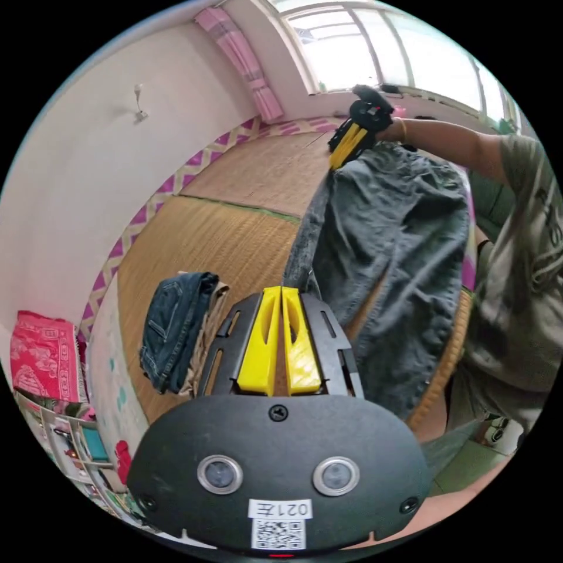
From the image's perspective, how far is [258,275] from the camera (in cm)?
42.2

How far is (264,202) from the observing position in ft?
1.882

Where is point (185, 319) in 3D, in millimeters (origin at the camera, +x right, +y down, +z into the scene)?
(-243, 85, 362)

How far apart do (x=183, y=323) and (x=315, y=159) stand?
32.92 inches

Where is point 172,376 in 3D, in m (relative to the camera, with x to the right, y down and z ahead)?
(-0.275, 0.226, 0.317)

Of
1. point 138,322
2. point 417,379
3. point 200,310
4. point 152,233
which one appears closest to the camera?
point 417,379

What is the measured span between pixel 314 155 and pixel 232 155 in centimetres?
90.7

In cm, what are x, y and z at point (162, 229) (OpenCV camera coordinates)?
(-81.6, -37.4, 89.3)

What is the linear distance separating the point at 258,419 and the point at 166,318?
48.7cm

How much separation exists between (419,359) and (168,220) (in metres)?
1.376

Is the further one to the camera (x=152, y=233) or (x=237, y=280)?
(x=152, y=233)

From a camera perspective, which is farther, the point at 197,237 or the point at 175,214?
the point at 175,214

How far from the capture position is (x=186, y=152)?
109.3 centimetres

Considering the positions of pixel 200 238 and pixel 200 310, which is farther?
pixel 200 238

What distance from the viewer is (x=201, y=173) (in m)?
1.217

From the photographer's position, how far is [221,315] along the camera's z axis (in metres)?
0.400

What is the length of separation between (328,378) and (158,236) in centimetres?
121.4

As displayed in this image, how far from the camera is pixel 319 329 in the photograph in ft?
0.278

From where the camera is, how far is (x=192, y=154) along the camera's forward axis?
1139 millimetres

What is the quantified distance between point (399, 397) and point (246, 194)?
0.840 meters

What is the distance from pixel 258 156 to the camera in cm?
89.3

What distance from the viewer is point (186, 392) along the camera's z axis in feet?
1.013

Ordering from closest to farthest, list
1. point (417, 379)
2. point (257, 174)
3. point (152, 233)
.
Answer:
1. point (417, 379)
2. point (257, 174)
3. point (152, 233)
